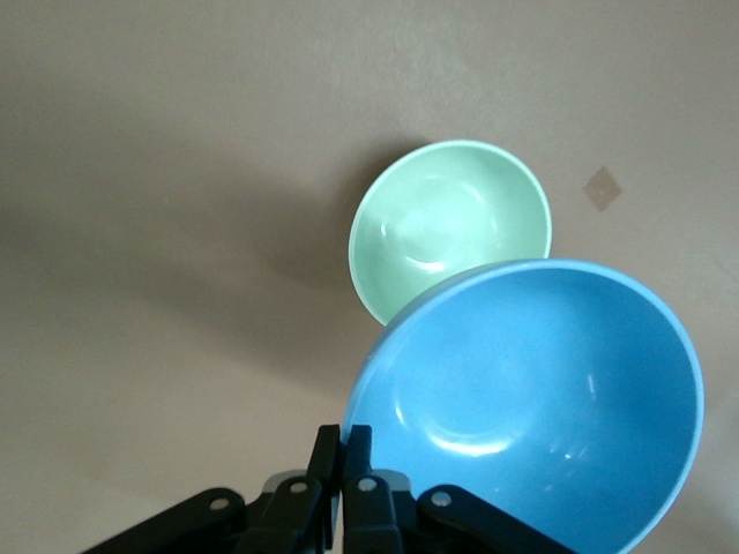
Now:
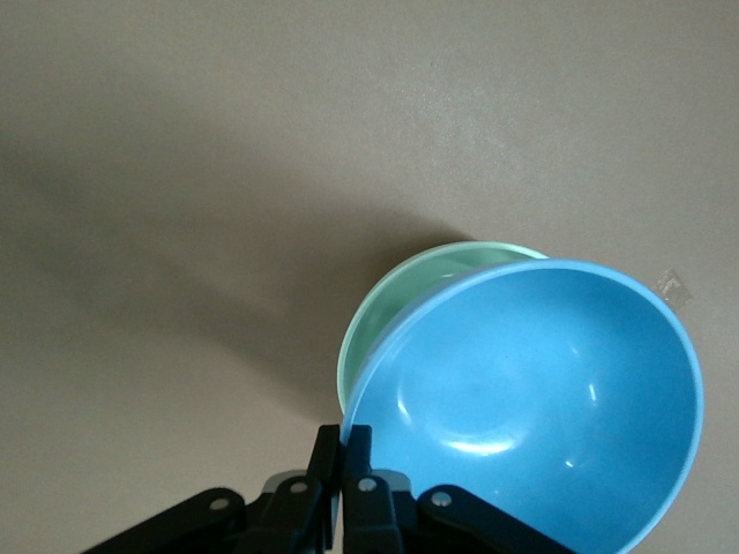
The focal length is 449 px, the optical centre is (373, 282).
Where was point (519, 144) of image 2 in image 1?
[478, 67]
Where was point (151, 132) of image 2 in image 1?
[176, 69]
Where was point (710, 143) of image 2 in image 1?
[629, 59]
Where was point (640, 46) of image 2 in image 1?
out of view
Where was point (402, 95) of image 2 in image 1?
[381, 29]
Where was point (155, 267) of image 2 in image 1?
[186, 187]
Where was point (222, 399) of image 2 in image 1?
[249, 298]
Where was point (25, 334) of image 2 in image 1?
[82, 251]
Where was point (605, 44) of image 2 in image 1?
out of view
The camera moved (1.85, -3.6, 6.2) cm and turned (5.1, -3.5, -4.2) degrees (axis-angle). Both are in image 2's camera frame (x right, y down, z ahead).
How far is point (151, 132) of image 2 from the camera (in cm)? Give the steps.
Same point in image 1: (176, 69)
Lens distortion: small
With the camera's turn undone = (176, 69) rotated by (-5.1, 3.5, 4.2) degrees = (228, 108)
Shift in x = 228 - 151 = 77 px
Pixels from centre = 228 - 373 = -145 px
Depth = (focal length · move right - pixels from centre · move ahead) / shift = (449 · 1.85 - (-145) · 6.2) / 77 = (830.65 - (-899)) / 77 = 1729.65 / 77 = 22.5 cm
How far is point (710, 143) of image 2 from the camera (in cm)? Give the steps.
Same point in image 1: (629, 59)
Lens distortion: small
With the camera's turn undone = (629, 59) rotated by (-5.1, 3.5, 4.2) degrees = (670, 119)
Shift in x = 670 - 710 = -40 px
Pixels from centre = 670 - 373 = 297 px
Depth = (focal length · move right - pixels from centre · move ahead) / shift = (449 · 1.85 - 297 · 6.2) / (-40) = (830.65 - 1841.4) / (-40) = -1010.75 / (-40) = 25.3 cm
